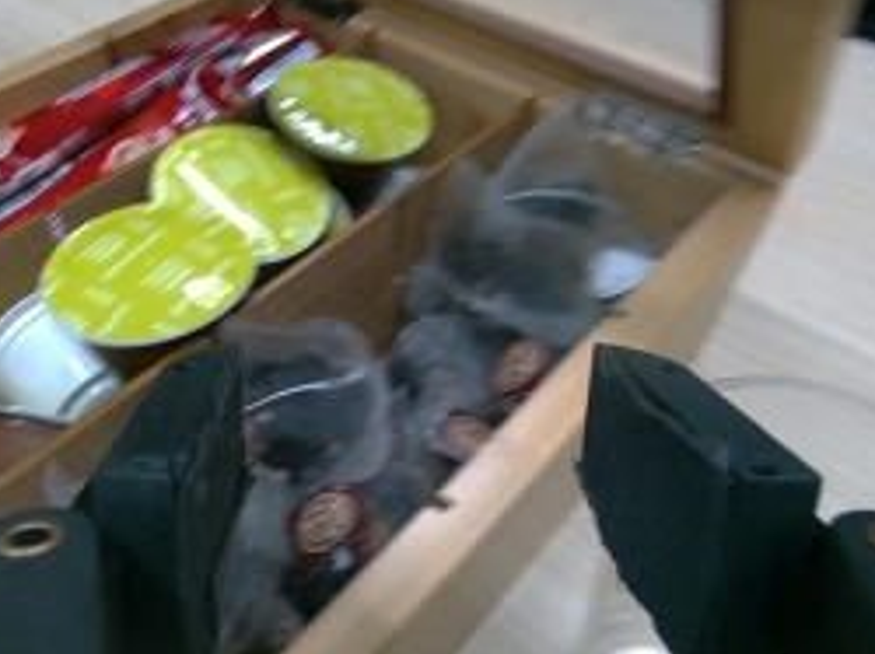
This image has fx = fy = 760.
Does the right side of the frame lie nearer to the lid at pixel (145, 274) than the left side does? No.
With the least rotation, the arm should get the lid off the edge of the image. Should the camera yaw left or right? Right.
